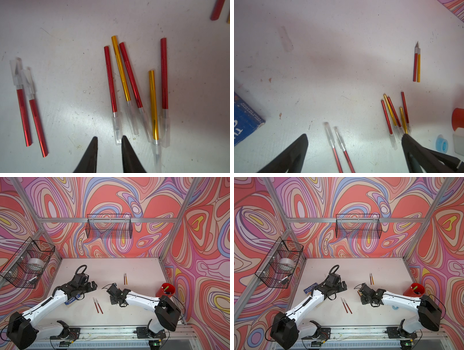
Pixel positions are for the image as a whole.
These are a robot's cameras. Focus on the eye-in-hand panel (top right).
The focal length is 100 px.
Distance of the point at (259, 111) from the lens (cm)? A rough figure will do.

18 cm

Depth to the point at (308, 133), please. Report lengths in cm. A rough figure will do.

20 cm

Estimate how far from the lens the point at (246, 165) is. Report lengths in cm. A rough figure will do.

17 cm

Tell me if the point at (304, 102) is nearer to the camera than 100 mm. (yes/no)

no

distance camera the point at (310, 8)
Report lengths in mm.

210 mm

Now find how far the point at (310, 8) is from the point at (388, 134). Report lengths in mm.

355 mm

